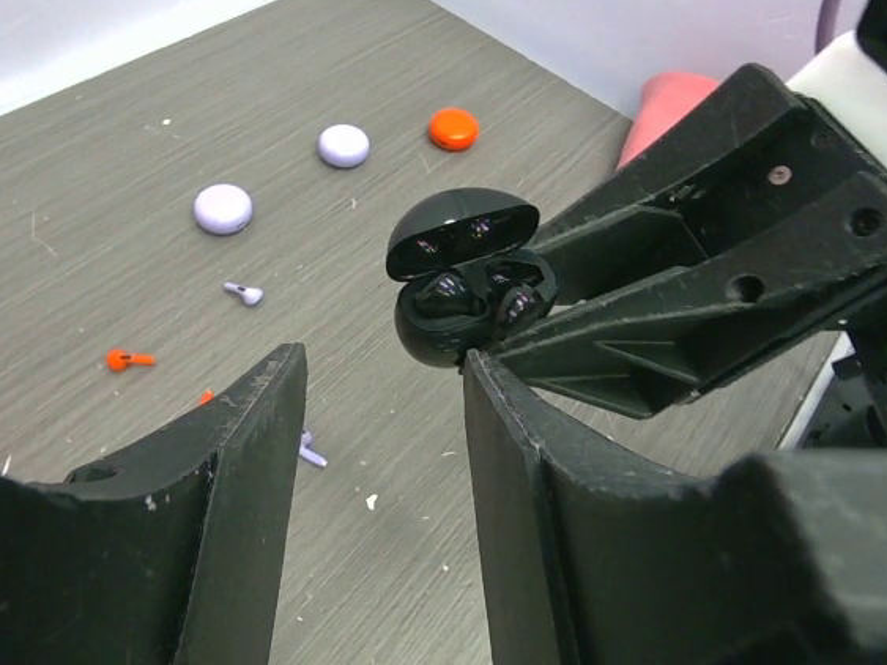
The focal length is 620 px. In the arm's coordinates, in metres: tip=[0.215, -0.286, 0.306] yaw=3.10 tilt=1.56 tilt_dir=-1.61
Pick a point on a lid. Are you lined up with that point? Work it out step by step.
Lid: at (462, 224)
Spot straight below the gripper: (335, 614)
Gap right in the image: about 0.020 m
Gap up in the image: about 0.039 m
Image right, in the arm's axes = (cos(yaw), sin(yaw)) = (cos(3.10), sin(3.10)) = (-0.999, 0.042)
Image up, in the arm's axes = (-sin(yaw), cos(yaw)) = (-0.042, -0.999)
Move = gap right * image right + gap up * image up = 0.020 * (-0.999, 0.042) + 0.039 * (-0.042, -0.999) = (-0.022, -0.038) m
Target = tip + move = (0.215, -0.286) + (-0.022, -0.038) = (0.193, -0.324) m
Distance to move = sqrt((-0.022)^2 + (-0.038)^2) = 0.044 m
Lined up (within 0.02 m)? 0.044 >= 0.02, so no
